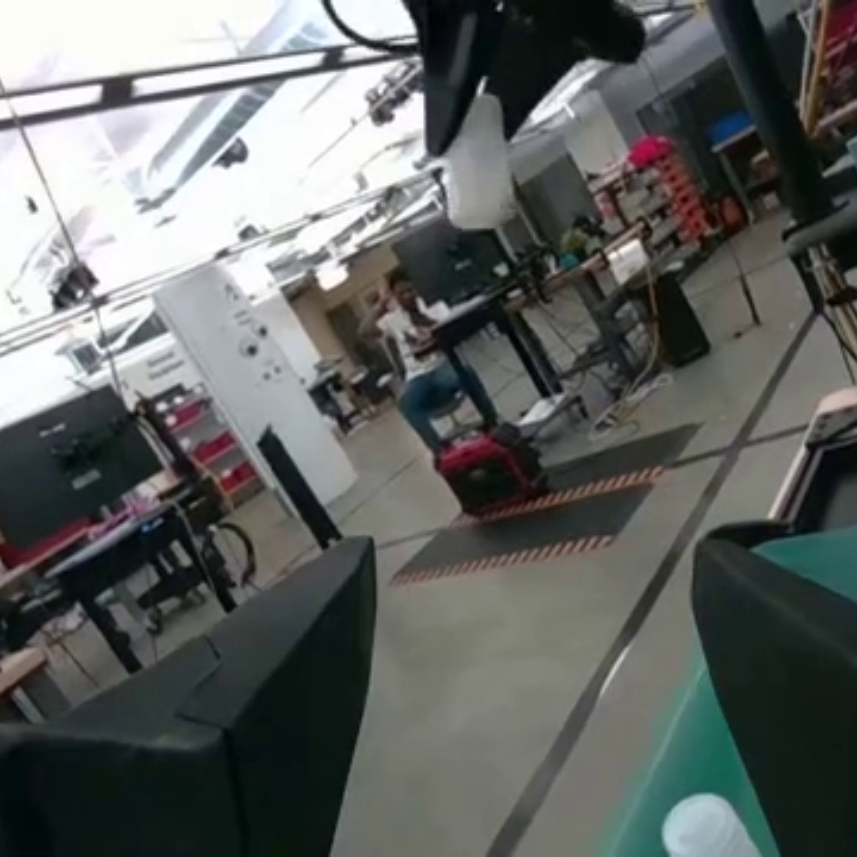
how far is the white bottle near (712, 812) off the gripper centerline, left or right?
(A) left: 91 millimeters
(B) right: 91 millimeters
B
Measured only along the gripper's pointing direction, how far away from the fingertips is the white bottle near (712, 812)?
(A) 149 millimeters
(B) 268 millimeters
A
